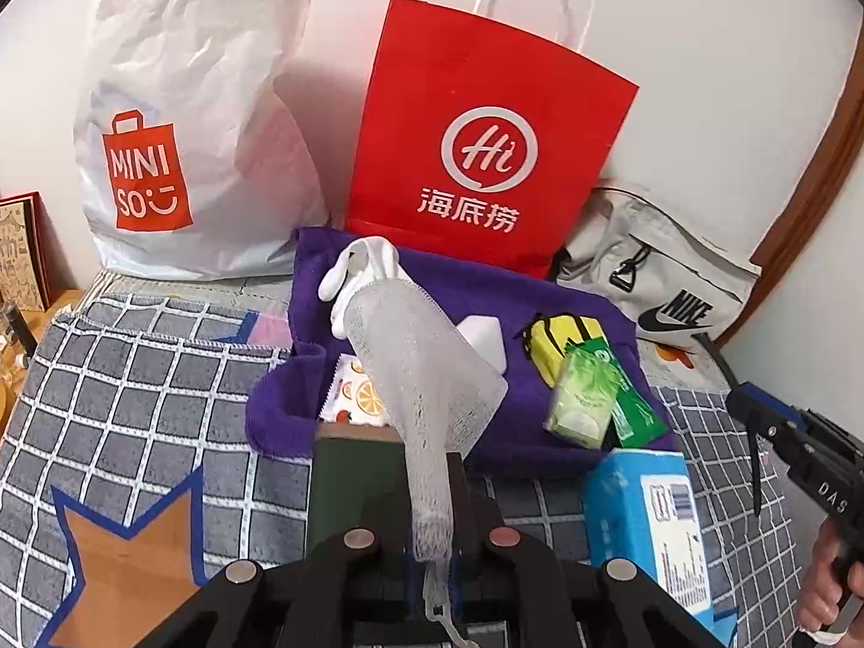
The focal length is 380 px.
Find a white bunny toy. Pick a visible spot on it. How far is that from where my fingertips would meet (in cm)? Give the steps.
Where the fingertips would meet: pixel (426, 466), depth: about 13.1 cm
White bunny toy: pixel (360, 267), depth: about 27.9 cm
Forward = object depth - fingertip depth = 27.9 - 13.1 = 14.8 cm
Right of the fingertips: about -5.1 cm
Down from the fingertips: about -11.2 cm
Total distance = sqrt(forward^2 + right^2 + down^2) = sqrt(14.8^2 + (-5.1)^2 + (-11.2)^2) = 19.2 cm
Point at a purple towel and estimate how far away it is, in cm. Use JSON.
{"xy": [495, 291], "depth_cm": 38.7}
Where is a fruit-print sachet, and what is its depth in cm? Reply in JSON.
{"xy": [354, 396], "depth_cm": 27.8}
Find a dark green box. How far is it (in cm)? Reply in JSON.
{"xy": [360, 483], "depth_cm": 18.6}
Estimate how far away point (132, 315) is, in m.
0.26
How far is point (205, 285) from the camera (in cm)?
31.2
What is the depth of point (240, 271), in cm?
30.0
